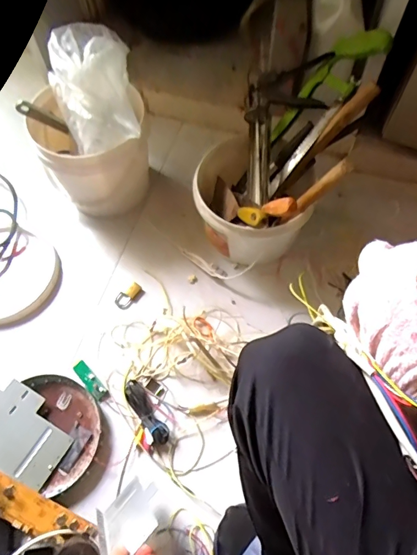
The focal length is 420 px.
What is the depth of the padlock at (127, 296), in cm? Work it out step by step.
Opposite edges: (117, 306), (141, 286)
Physical size ≈ 6.3 cm
Size in the image = √((141 - 117)² + (306 - 286)²) = 31 px
Distance from the camera = focal length · physical size / size in the image = 420 · 6.3 / 31 = 85.4 cm
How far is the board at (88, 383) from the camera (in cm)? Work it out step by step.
Opposite edges: (76, 363), (105, 399)
Physical size ≈ 8.5 cm
Size in the image = √((105 - 76)² + (399 - 363)²) = 46 px
Distance from the camera = focal length · physical size / size in the image = 420 · 8.5 / 46 = 77.6 cm
